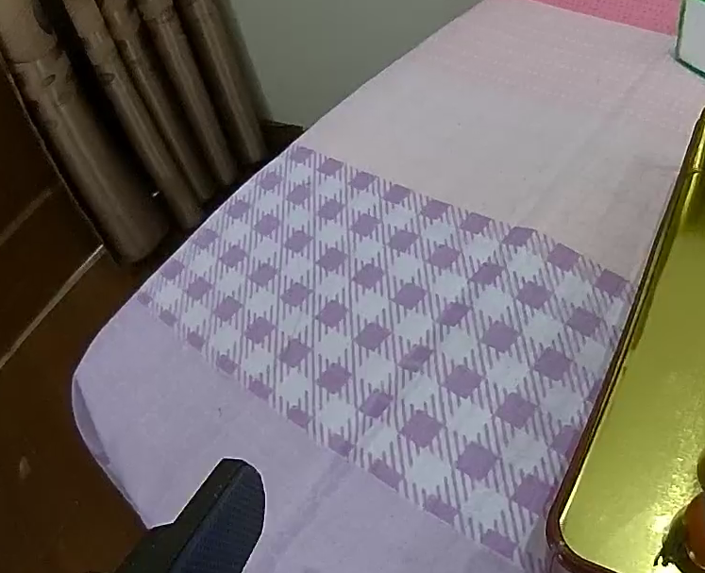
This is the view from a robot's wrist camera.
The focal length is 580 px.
Please determine how far apart pixel (701, 357) and the tablecloth at (394, 323) are. Answer in centimeters. -> 13.6 centimeters
Which sits closer to the camera, pixel (72, 261) or pixel (404, 376), in this frame? -> pixel (404, 376)
Along the viewing direction, how far away is the tablecloth at (394, 323)? Answer in centimeters. -> 26.2 centimeters
Estimate how far from the lens pixel (76, 261) is. Answer in centimeters. -> 119.4 centimeters
How far is pixel (699, 135) from where the picture was taken? Answer in centimeters. -> 23.3 centimeters
